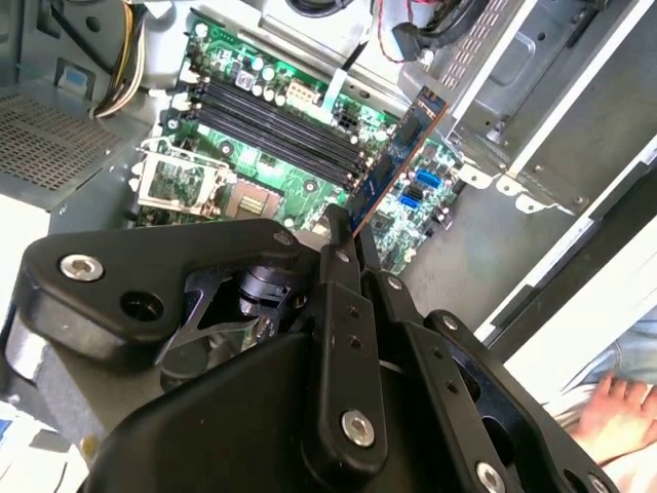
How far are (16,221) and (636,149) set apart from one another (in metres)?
0.318

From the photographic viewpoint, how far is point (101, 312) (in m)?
0.064

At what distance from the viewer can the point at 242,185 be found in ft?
1.118

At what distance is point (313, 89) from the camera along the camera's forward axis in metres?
0.301

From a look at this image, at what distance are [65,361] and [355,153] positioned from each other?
0.286m

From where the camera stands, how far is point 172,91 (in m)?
0.298

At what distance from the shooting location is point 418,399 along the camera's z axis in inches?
3.19

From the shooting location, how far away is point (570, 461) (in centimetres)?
8.2

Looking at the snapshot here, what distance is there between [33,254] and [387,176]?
107mm

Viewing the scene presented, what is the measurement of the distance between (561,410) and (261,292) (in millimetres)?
925

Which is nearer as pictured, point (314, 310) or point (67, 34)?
point (314, 310)

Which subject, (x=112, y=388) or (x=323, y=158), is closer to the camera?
(x=112, y=388)

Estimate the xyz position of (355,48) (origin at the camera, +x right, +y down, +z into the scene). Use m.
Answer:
(0.021, -0.148, 0.304)

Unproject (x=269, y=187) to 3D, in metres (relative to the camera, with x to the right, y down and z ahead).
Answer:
(-0.049, -0.049, 0.345)

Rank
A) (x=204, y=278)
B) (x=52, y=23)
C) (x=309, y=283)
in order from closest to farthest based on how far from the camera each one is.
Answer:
(x=204, y=278)
(x=309, y=283)
(x=52, y=23)

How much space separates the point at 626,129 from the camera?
0.223 m

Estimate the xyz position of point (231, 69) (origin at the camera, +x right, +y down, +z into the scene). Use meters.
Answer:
(-0.070, -0.129, 0.294)

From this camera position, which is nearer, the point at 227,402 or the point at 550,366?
the point at 227,402

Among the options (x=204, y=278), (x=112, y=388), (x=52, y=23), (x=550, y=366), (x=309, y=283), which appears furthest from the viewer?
(x=550, y=366)

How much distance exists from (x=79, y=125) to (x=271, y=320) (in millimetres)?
245

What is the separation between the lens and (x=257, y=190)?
0.344 meters

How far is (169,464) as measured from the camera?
2.02 inches

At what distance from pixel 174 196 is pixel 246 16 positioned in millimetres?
153
